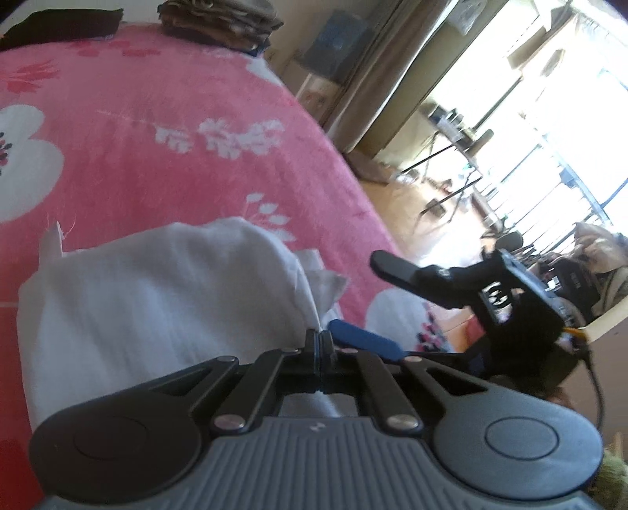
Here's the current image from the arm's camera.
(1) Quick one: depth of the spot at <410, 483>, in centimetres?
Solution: Approximately 4 centimetres.
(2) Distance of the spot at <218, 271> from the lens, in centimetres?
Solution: That's 15 centimetres.
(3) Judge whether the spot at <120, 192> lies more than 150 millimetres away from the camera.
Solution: yes
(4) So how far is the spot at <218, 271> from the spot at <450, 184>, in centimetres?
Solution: 271 centimetres or so.
